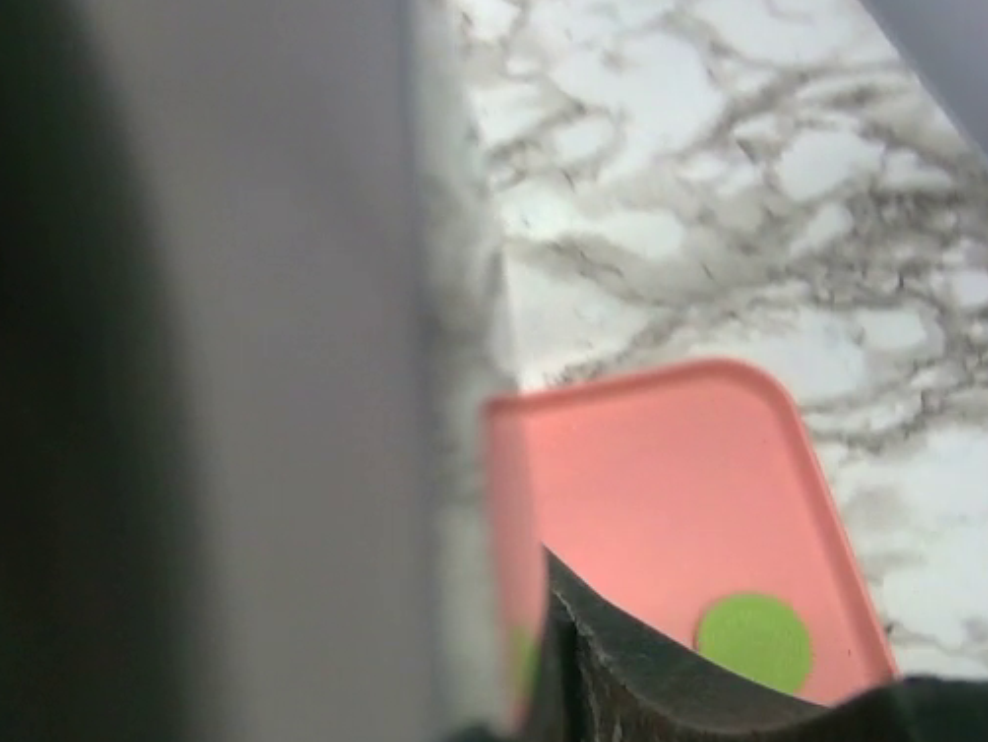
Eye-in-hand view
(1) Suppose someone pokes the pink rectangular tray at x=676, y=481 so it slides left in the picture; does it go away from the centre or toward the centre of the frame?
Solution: toward the centre
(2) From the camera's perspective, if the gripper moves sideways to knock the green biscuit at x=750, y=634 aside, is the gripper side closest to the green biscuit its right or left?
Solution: right
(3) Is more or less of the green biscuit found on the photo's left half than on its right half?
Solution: less
